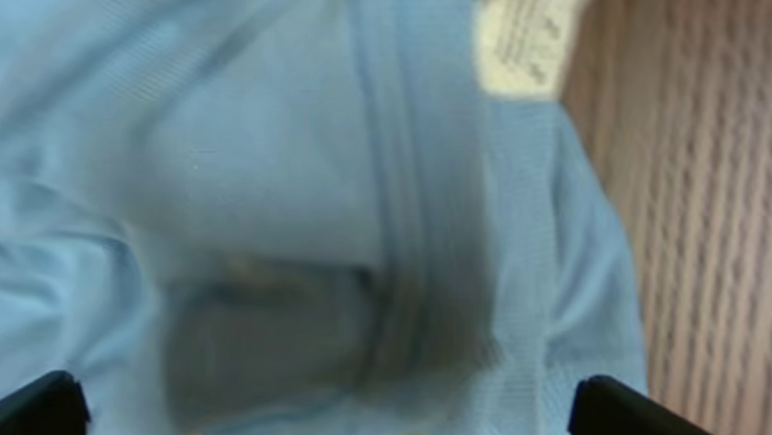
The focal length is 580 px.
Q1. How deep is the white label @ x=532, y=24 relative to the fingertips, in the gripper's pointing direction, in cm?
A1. 4.5

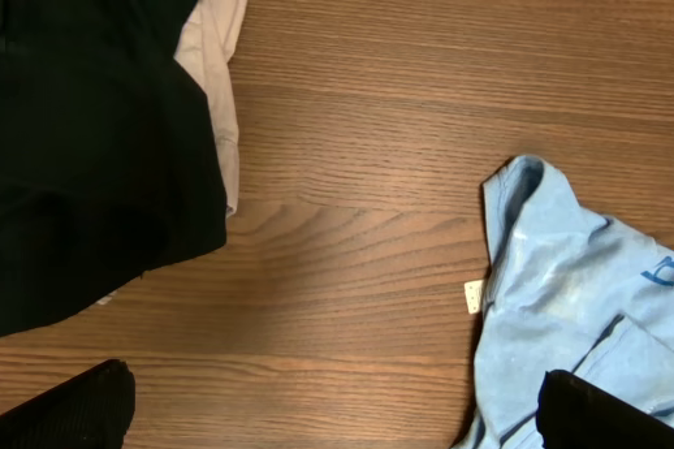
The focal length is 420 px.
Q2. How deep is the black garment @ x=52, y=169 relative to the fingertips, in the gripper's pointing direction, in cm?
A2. 9.9

